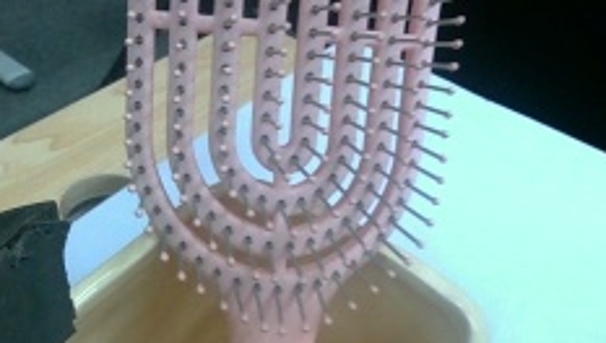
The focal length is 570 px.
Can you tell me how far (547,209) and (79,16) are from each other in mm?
1650

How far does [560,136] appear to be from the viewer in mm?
419

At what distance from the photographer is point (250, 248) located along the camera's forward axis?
123 millimetres

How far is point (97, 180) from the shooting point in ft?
1.05

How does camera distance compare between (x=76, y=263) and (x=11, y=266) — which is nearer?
(x=11, y=266)

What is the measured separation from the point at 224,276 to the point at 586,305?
0.804 feet

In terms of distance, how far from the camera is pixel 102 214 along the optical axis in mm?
289

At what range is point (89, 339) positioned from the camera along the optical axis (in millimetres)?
131

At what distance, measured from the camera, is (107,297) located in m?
0.13

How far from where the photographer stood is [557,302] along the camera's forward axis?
0.966 feet

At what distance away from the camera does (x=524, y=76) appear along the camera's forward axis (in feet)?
1.77

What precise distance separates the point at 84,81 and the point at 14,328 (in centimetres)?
150.4

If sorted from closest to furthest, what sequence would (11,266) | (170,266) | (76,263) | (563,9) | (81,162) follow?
(11,266) < (170,266) < (76,263) < (81,162) < (563,9)

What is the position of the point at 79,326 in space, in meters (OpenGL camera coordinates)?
(-0.051, -0.035, -0.125)

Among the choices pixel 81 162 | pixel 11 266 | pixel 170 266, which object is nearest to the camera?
pixel 11 266

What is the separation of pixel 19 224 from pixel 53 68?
5.094 ft

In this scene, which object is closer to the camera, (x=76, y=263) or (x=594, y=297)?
(x=76, y=263)

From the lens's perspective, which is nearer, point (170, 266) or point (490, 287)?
point (170, 266)

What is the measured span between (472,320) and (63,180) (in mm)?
267

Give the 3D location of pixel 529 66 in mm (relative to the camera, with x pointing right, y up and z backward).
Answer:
(208, 96, -531)

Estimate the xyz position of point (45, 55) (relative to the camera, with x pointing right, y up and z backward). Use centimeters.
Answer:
(-69.2, 30.9, -151.8)

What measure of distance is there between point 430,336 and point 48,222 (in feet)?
0.33

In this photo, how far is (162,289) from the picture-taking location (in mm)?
147
